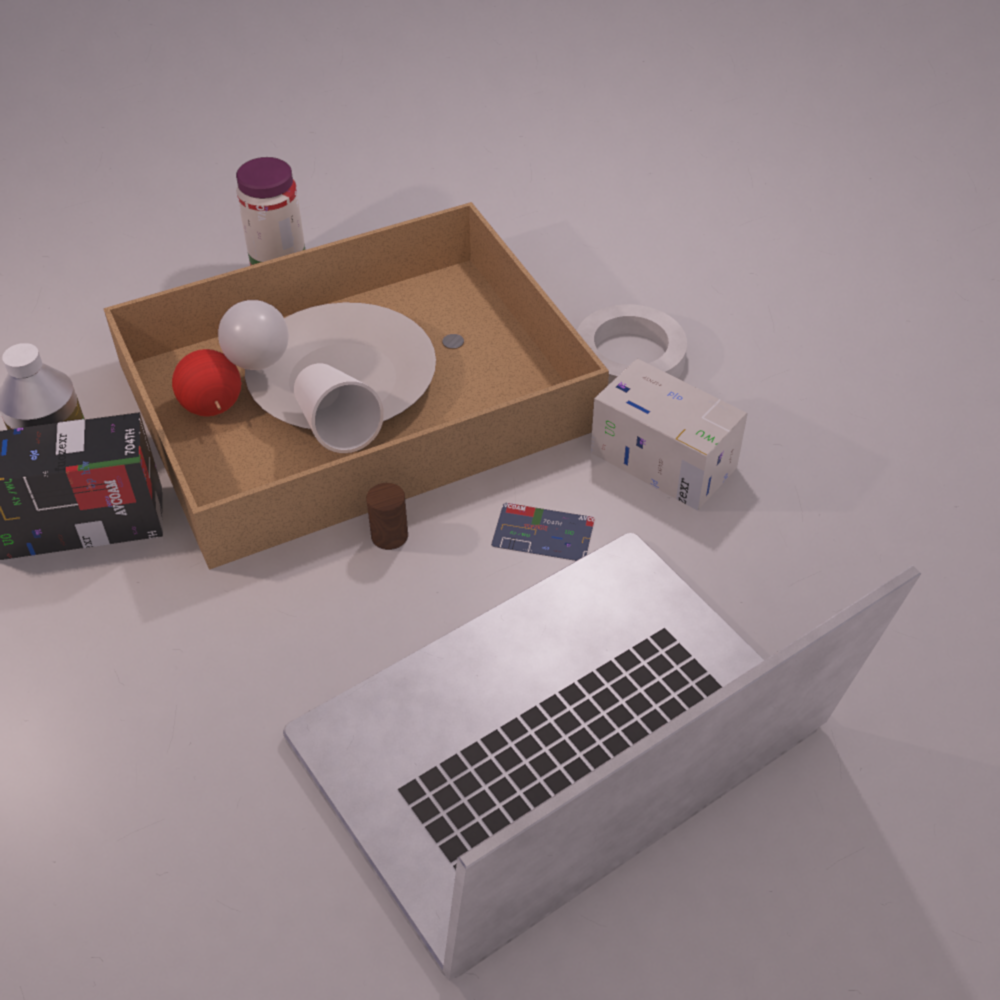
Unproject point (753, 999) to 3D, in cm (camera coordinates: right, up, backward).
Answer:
(17.3, -34.2, -87.1)

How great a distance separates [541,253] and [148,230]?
0.452 m

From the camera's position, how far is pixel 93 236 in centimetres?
145.3

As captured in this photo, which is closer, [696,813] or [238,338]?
[696,813]

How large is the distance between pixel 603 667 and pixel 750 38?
1079mm

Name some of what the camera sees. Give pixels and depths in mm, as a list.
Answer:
- ball (253,335): 1194 mm
- cup (340,409): 1222 mm

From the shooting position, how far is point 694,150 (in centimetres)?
156.5

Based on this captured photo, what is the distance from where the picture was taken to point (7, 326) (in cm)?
134.8

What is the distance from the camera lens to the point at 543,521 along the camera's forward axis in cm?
116.1

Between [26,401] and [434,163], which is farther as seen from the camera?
[434,163]

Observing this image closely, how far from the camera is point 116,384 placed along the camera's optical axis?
1.287 metres

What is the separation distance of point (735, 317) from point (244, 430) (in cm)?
52.7

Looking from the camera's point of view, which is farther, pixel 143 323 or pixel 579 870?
pixel 143 323

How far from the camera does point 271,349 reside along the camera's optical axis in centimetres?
120.6

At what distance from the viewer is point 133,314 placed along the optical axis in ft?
4.150

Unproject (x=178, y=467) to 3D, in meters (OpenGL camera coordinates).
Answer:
(-0.279, 0.028, -1.106)

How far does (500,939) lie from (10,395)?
2.041 ft

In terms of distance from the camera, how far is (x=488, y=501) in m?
1.179
